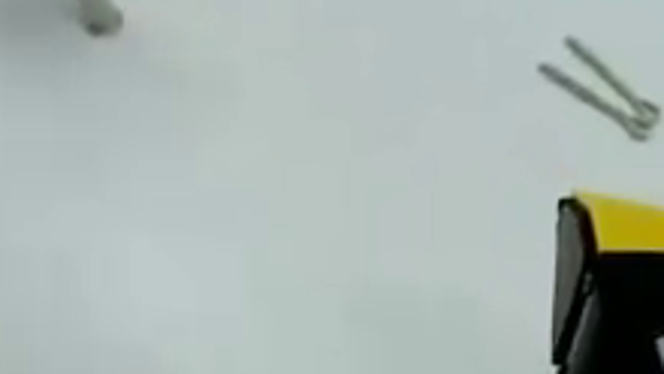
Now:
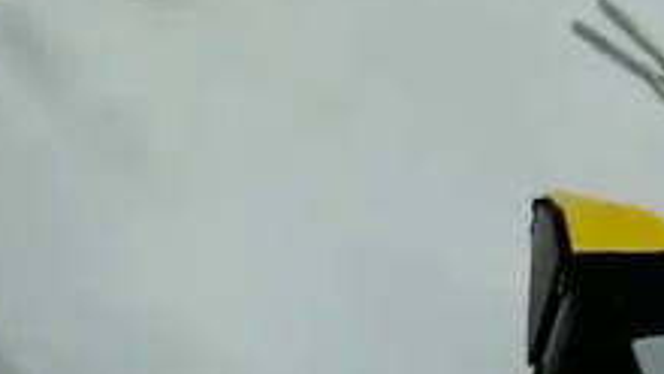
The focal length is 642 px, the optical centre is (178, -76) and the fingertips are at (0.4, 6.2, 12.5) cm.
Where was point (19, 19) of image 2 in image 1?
out of view
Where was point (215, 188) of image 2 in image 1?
[182, 236]
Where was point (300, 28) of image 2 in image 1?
[266, 76]
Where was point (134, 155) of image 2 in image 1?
[109, 195]
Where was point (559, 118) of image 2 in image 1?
[530, 157]
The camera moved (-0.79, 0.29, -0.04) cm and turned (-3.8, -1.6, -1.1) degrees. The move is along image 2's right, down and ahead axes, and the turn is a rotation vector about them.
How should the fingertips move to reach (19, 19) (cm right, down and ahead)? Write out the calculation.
Match in image 1: out of view, so can't triangulate
Depth by eye ≈ 32.3 cm
Right of the camera ≈ -8.2 cm
Down from the camera ≈ 5.0 cm
Offset = (right, down, depth) - fingertips = (-8.2, 5.0, 32.3) - (0.4, 6.2, 12.5) = (-8.6, -1.2, 19.8) cm
Between the fingers? no
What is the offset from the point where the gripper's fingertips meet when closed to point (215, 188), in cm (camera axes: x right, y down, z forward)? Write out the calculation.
Match in image 1: (182, 236)
Lens distortion: too large to triangulate
Depth by eye ≈ 20.8 cm
Right of the camera ≈ 1.3 cm
Down from the camera ≈ 9.1 cm
Offset = (right, down, depth) - fingertips = (1.3, 9.1, 20.8) - (0.4, 6.2, 12.5) = (0.9, 2.9, 8.3) cm
Between the fingers? no
